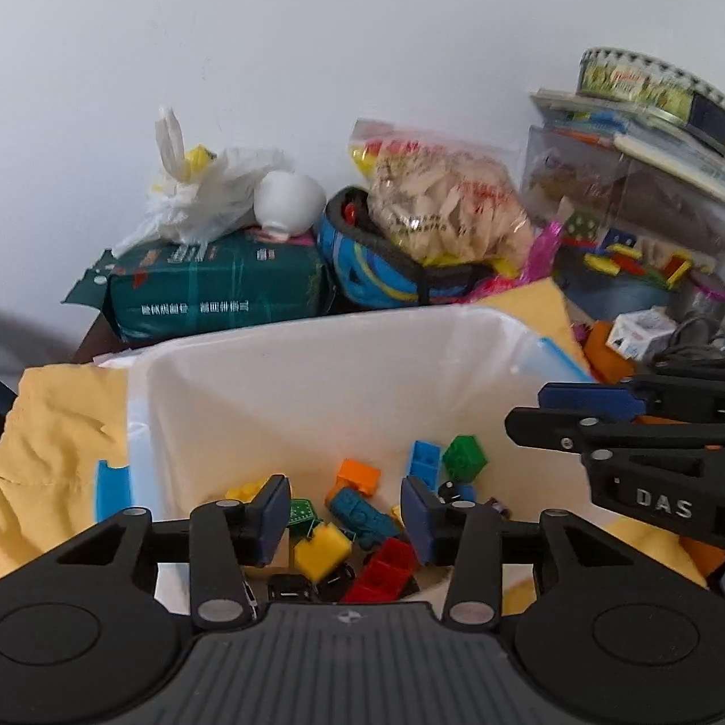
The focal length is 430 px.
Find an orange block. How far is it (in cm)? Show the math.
Location: (359, 476)
Edges: (340, 467), (377, 485)
Apparent span = √((377 - 340)² + (485 - 467)²) = 41 px
True span ≈ 3.2 cm
Distance from the camera = focal length × true span / apparent span = 430 × 3.2 / 41 = 33.6 cm
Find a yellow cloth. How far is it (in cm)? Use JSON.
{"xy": [54, 428], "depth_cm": 29.3}
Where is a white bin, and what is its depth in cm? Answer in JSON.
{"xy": [345, 348], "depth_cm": 26.9}
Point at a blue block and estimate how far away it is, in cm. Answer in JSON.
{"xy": [424, 462], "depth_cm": 33.9}
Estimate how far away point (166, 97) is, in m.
0.457
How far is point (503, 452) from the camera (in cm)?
32.5
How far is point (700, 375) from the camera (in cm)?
14.9
